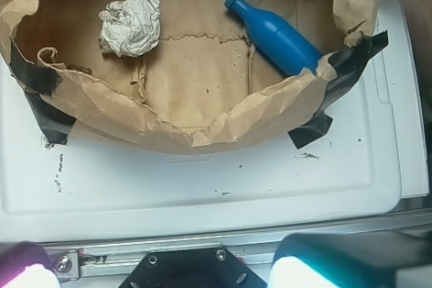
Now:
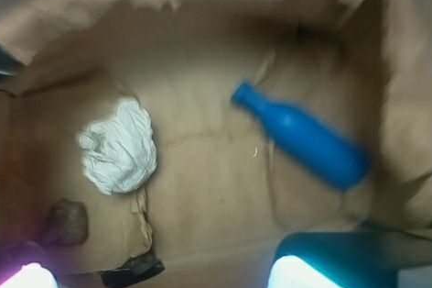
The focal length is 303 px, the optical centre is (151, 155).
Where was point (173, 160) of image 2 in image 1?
[172, 51]
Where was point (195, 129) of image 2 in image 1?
[193, 30]
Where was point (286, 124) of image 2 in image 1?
[265, 25]
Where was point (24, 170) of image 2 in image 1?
[47, 40]
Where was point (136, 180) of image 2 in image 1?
[141, 46]
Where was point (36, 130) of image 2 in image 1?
[62, 12]
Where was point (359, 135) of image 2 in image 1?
[324, 45]
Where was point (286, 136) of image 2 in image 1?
[265, 35]
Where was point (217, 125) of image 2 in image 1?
[211, 29]
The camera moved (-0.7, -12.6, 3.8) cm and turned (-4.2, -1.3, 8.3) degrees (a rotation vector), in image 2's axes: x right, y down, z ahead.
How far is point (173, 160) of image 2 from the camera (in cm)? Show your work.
In image 1: (172, 51)
Lens distortion: small
Without the rotation = (172, 51) rotated by (4.2, 1.3, -8.3) degrees = (162, 23)
Parallax in y = 23 − 160 = -137 px
Pixels from centre = 23 − 155 = -132 px
Depth = (focal length × move down − pixels from centre × move ahead) ÷ parallax = (303 × (-12.6) − (-132) × 3.8) ÷ (-137) = (-3817.8 − (-501.6)) ÷ (-137) = -3316.2 ÷ (-137) = 24.2 cm
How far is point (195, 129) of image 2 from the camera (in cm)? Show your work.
In image 1: (193, 30)
Lens distortion: small
Without the rotation = (193, 30) rotated by (4.2, 1.3, -8.3) degrees = (181, -3)
Parallax in y = -3 − 129 = -132 px
Pixels from centre = -3 − 155 = -158 px
Depth = (focal length × move down − pixels from centre × move ahead) ÷ parallax = (303 × (-12.6) − (-158) × 3.8) ÷ (-132) = (-3817.8 − (-600.4)) ÷ (-132) = -3217.4 ÷ (-132) = 24.4 cm
